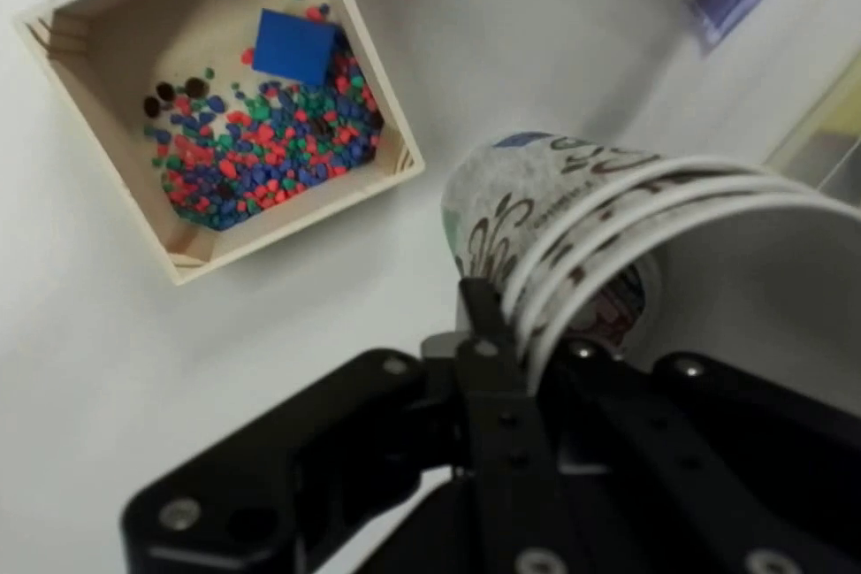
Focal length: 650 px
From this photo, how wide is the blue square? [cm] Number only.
3.8
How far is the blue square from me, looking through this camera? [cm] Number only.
32.1
